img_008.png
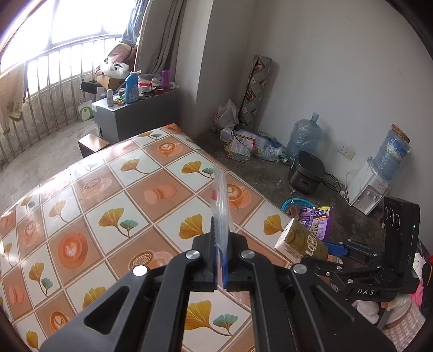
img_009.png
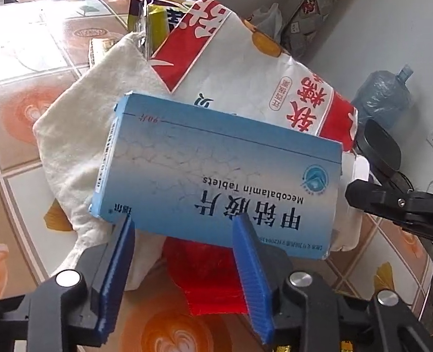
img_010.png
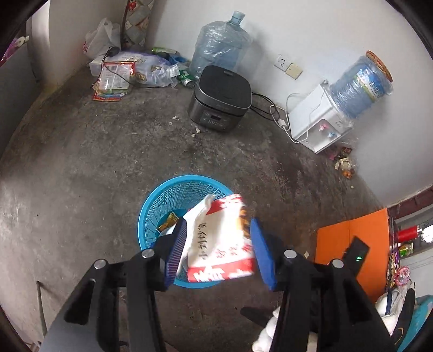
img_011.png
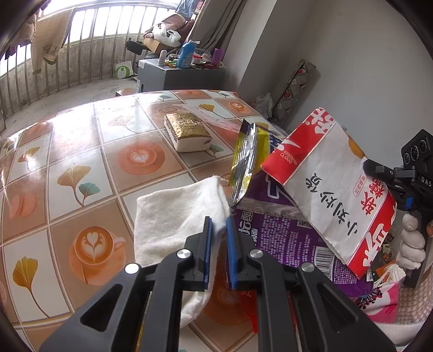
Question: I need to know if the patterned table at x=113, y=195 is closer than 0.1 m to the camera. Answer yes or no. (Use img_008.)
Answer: no

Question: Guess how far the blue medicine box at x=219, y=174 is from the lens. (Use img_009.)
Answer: Somewhere near 0.157 m.

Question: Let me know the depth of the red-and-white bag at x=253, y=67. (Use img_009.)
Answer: The camera is 0.227 m from the red-and-white bag at x=253, y=67.

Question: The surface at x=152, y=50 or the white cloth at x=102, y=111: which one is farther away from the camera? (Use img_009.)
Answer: The surface at x=152, y=50 is more distant.

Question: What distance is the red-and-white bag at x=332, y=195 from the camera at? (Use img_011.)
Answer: I'd say 0.146 m.

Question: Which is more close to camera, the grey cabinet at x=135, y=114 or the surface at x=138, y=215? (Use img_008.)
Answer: The surface at x=138, y=215, I think.

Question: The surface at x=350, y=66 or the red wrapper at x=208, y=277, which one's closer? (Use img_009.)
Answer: The closer one is the red wrapper at x=208, y=277.

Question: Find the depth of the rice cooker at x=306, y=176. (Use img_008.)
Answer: Estimated at 0.997 m.

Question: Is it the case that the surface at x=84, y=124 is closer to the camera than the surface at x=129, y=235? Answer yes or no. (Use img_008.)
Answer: no

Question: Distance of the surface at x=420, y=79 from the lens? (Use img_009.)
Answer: 1.265 m.

